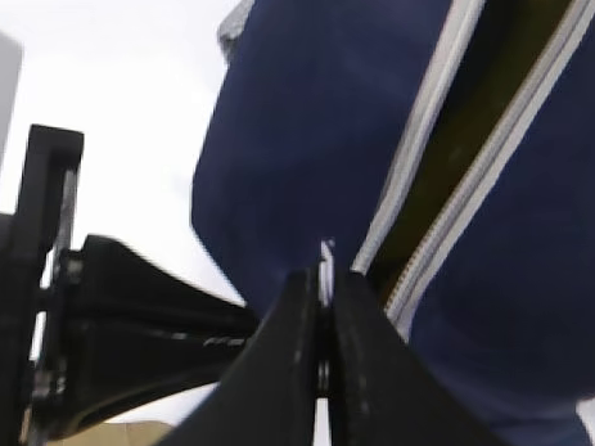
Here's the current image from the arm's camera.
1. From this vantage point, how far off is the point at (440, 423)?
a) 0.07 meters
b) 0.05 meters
a) 0.07 meters
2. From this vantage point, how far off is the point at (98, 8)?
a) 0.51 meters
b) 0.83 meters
a) 0.51 meters
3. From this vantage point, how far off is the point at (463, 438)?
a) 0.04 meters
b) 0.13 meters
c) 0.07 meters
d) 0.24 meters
c) 0.07 meters
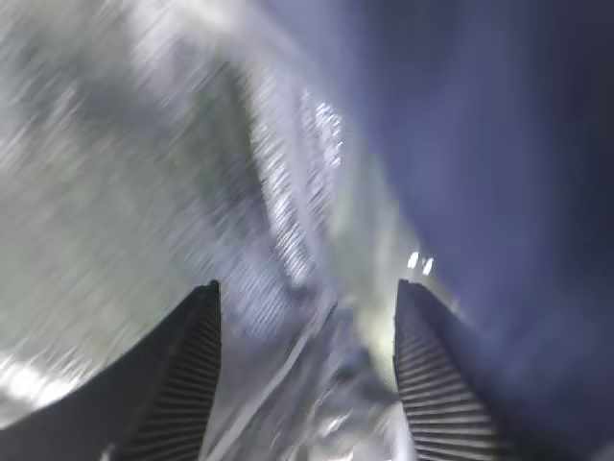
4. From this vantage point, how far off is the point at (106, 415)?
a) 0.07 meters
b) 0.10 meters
a) 0.07 meters
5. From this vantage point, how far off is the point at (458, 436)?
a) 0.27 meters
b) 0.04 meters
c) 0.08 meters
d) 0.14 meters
c) 0.08 meters
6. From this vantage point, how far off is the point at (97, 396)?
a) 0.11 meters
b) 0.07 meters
b) 0.07 meters
